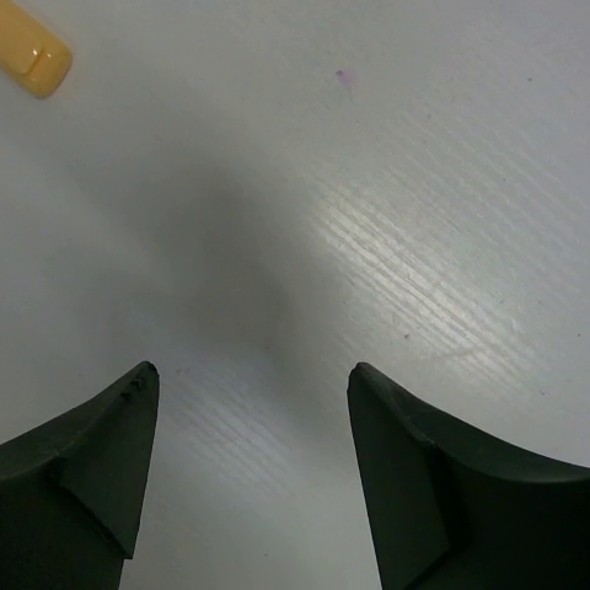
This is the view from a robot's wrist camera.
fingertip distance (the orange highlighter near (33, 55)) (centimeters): 14.4
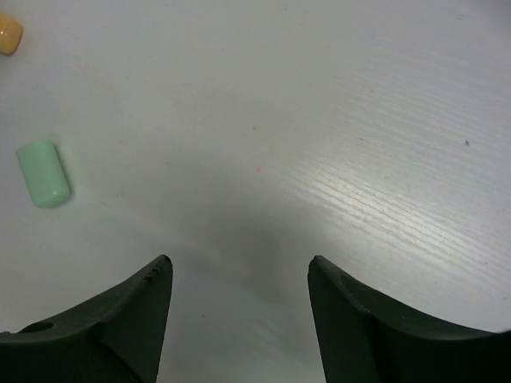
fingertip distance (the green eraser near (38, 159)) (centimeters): 15.2
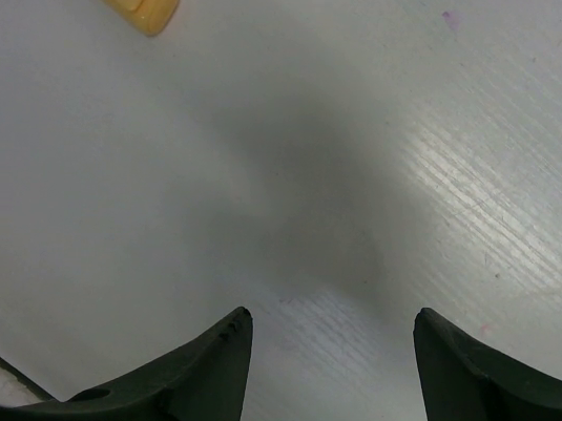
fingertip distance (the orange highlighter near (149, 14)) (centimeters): 13.7
